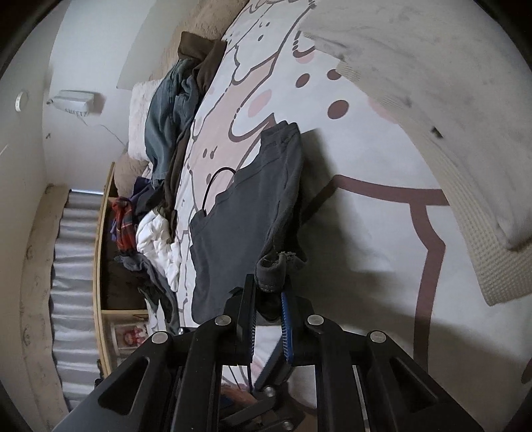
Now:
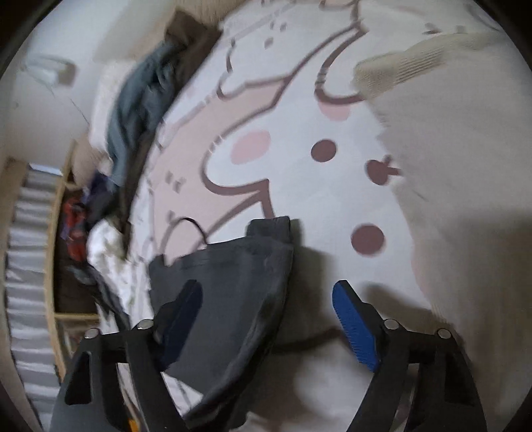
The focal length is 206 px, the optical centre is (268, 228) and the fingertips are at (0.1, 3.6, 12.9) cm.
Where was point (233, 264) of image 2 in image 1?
[255, 173]
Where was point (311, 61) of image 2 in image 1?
[288, 37]
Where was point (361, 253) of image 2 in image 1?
[336, 118]
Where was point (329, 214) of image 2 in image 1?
[311, 109]
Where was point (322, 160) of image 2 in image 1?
[302, 85]
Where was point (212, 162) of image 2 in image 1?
[235, 125]
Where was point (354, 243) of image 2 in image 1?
[330, 115]
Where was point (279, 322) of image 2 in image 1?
[299, 193]
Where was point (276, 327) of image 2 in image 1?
[298, 197]
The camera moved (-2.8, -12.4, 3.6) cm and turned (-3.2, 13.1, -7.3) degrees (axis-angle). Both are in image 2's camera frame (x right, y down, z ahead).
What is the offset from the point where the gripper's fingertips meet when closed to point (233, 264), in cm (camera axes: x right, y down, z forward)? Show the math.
Same point in image 1: (255, 173)
Lens distortion: small
Corrected for the turn = (255, 173) rotated by (3.2, -13.1, 7.3) degrees = (214, 154)
Shift in y = 154 - 264 = -110 px
Pixels from centre = 154 - 228 = -74 px
Depth = (focal length × move down - pixels from centre × move ahead) / shift = (206 × (-12.4) - (-74) × 3.6) / (-110) = (-2554.4 - (-266.4)) / (-110) = -2288 / (-110) = 20.8 cm
Right of the camera = (x - centre x) × depth / focal length = (233 - 268) × 20.8 / 206 = -3.5 cm
Down from the camera = (y - centre y) × depth / focal length = (264 - 228) × 20.8 / 206 = 3.6 cm
From the fingertips = (right, down, depth) - fingertips = (-3.5, 3.6, 20.8) - (0.1, 3.6, 12.9) = (-3.6, 0.0, 7.9) cm
Between the fingers? no
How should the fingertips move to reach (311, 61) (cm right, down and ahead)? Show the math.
Same point in image 1: (288, 37)
Lens distortion: too large to triangulate
Depth ≈ 18.2 cm
Right of the camera ≈ 5.1 cm
Down from the camera ≈ -20.0 cm
From the fingertips = (right, down, depth) - fingertips = (5.1, -20.0, 18.2) - (0.1, 3.6, 12.9) = (5.0, -23.6, 5.3) cm
Between the fingers? no
